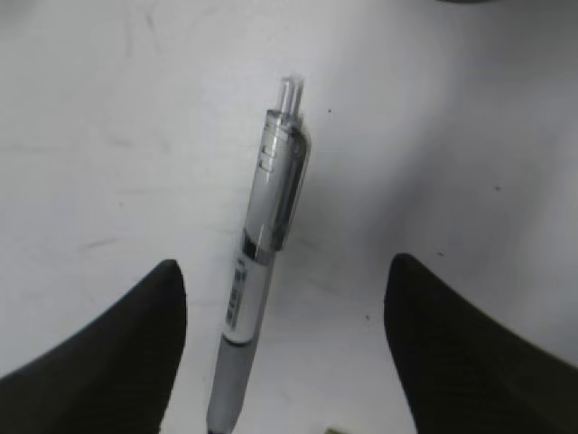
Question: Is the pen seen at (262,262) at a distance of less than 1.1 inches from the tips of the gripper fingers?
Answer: No.

